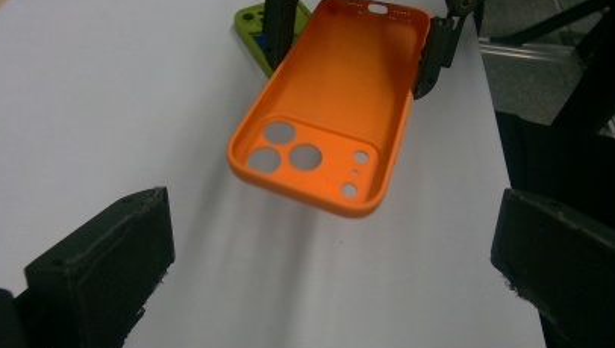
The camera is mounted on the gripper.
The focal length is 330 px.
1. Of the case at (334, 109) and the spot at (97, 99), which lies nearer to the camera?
case at (334, 109)
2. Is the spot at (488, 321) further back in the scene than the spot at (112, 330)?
yes
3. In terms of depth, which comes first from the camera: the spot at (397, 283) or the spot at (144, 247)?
spot at (144, 247)
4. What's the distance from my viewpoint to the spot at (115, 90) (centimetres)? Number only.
29.2
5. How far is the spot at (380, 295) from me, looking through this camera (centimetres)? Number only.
21.8
